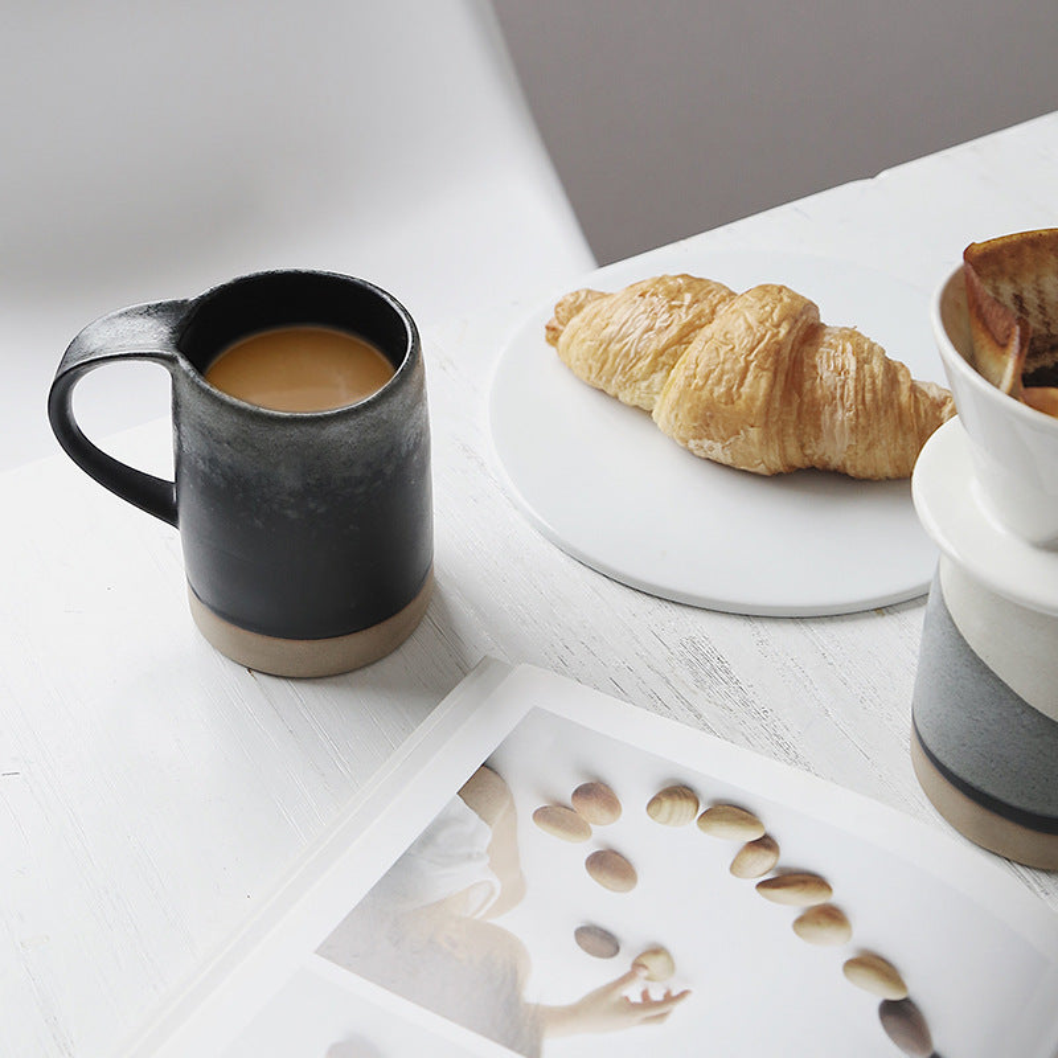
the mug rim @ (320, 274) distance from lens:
0.708m.
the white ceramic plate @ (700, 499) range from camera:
0.810m.
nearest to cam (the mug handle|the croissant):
The mug handle.
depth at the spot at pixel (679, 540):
0.789m.
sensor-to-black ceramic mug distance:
0.660m.
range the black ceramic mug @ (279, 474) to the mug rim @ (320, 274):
0.085m.
